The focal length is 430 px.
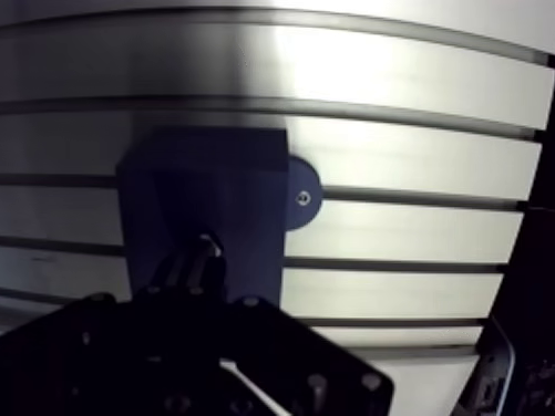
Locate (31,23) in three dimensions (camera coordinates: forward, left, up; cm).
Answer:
(20.9, 14.9, 11.3)

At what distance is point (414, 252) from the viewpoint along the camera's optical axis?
10.59 inches

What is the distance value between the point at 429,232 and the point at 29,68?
0.272 metres

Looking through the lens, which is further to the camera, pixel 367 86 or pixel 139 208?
pixel 367 86

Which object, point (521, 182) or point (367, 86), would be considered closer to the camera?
point (367, 86)

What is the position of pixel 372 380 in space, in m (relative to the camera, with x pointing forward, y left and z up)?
(0.094, -0.023, -0.041)

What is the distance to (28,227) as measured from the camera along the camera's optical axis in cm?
26.2

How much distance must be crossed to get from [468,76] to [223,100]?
5.57 inches

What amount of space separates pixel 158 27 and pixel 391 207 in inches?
6.79

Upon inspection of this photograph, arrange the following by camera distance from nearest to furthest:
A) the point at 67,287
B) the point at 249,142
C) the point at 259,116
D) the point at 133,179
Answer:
the point at 133,179
the point at 249,142
the point at 259,116
the point at 67,287

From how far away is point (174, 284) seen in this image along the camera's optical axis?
0.138 metres

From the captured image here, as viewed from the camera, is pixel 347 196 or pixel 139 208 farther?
pixel 347 196

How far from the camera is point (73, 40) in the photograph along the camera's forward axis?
210 mm

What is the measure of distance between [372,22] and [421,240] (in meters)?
0.140

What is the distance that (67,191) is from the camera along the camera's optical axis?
9.92 inches

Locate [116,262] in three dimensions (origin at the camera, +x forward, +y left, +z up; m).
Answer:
(0.275, 0.110, -0.037)

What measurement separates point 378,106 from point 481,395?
0.866 feet

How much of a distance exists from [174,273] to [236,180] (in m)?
0.047

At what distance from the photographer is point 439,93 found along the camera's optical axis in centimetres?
22.4

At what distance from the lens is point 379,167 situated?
9.60 inches

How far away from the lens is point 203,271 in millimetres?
151

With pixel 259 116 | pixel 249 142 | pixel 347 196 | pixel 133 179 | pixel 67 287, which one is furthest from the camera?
pixel 67 287

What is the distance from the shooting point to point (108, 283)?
28.2 cm
